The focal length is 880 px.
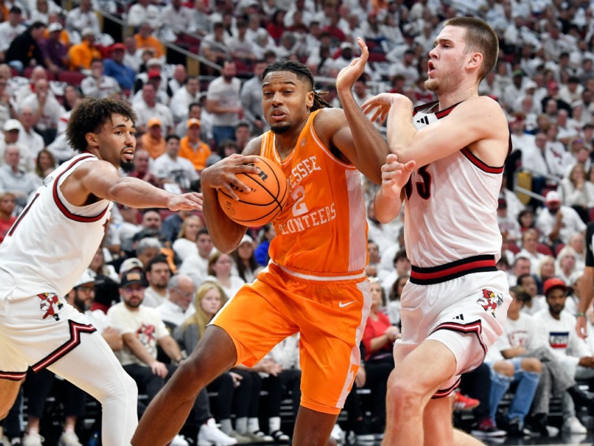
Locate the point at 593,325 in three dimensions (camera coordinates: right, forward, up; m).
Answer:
(3.46, 10.26, -1.19)

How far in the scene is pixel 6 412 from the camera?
5348 millimetres

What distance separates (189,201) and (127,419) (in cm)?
132

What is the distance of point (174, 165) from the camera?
1238 cm

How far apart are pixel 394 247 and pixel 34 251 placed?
6.91 meters

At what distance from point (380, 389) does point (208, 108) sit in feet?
22.9

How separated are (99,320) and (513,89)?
13.1 meters

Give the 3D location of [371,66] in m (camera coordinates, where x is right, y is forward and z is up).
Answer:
(1.57, 18.46, 3.29)

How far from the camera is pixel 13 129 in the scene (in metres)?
11.2

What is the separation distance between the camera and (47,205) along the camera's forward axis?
518cm

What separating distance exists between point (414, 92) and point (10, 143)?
8686 mm

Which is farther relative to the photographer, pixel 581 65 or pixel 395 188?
pixel 581 65

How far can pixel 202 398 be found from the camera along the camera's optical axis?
814 centimetres

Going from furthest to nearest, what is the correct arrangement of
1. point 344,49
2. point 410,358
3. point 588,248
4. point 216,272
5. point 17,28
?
1. point 344,49
2. point 17,28
3. point 216,272
4. point 588,248
5. point 410,358

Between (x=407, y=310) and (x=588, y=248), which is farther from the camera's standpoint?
(x=588, y=248)

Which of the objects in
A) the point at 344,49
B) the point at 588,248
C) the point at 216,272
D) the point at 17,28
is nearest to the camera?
the point at 588,248

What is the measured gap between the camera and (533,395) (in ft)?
31.2

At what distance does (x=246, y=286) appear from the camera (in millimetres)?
5099

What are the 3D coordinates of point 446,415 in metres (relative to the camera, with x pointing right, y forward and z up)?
(0.78, 4.59, -1.01)

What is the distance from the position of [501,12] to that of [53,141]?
13.6 meters

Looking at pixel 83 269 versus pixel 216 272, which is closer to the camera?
pixel 83 269

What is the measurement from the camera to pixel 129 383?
4978 mm

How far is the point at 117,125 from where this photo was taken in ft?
17.8
